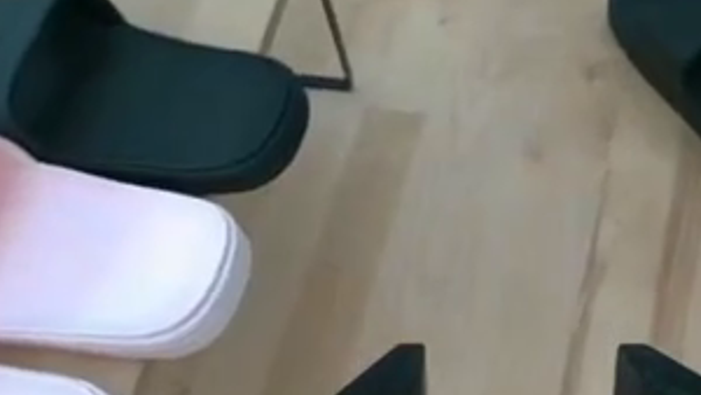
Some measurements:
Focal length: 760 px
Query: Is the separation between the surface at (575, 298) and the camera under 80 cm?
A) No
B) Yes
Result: B) Yes
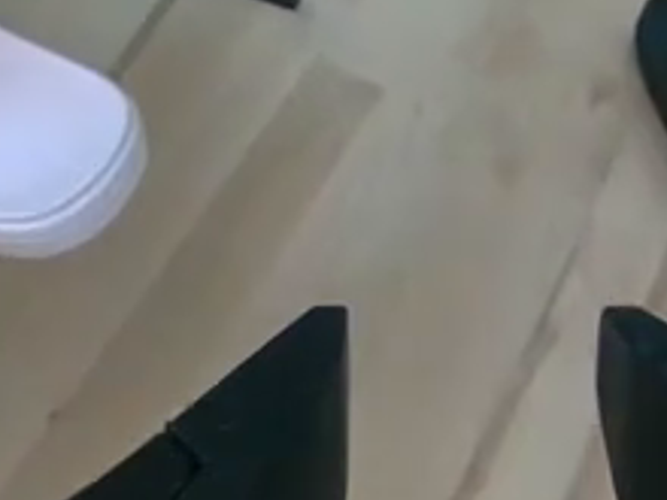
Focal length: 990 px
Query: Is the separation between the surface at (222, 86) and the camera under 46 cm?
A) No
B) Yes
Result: A) No
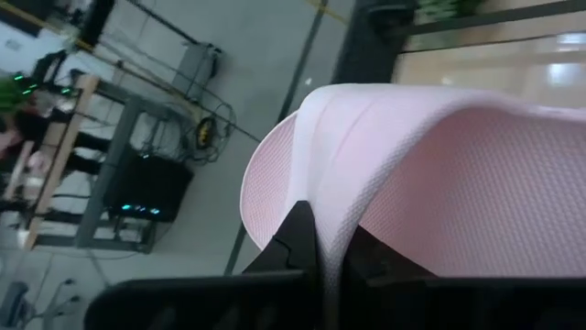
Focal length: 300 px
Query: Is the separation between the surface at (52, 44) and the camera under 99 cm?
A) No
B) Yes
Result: A) No
